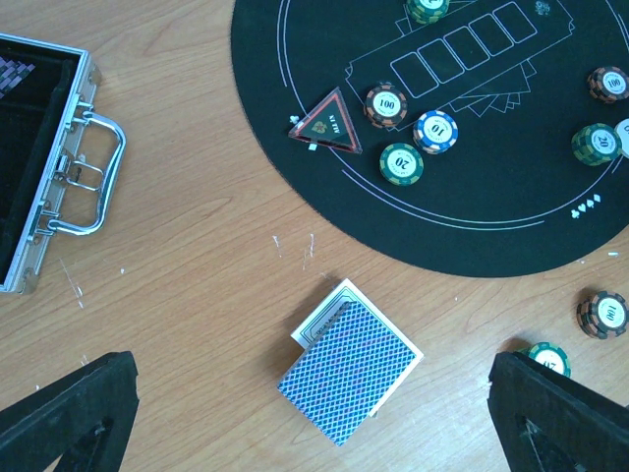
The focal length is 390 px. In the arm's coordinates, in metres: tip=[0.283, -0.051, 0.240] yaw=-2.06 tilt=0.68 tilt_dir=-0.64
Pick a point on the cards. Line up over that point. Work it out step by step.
Cards: pixel (346, 376)
Spot straight below the gripper: (279, 346)
Gap right in the picture ≈ 0.048 m
Gap up in the picture ≈ -0.021 m
Picture right, in the arm's axes = (cos(yaw), sin(yaw)) = (cos(-2.06), sin(-2.06)) = (-0.470, -0.883)
Picture up, in the arm's axes = (-sin(yaw), cos(yaw)) = (0.883, -0.470)
Move = gap right * picture right + gap up * picture up = 0.048 * (-0.470, -0.883) + (-0.021) * (0.883, -0.470) = (-0.041, -0.033) m
New position = tip + move = (0.283, -0.051) + (-0.041, -0.033) = (0.242, -0.084) m
Distance to move = sqrt((-0.041)^2 + (-0.033)^2) = 0.053 m
Lined up before moving (within 0.02 m)? 0.053 >= 0.02, so no
